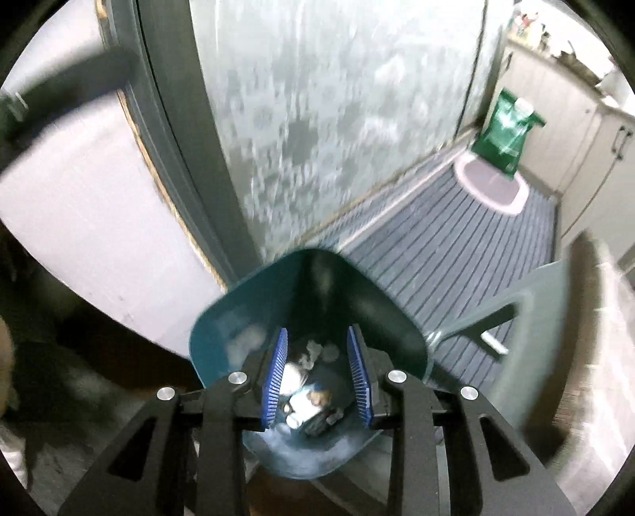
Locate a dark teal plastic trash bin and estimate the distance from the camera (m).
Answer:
[234, 306], 0.294 m
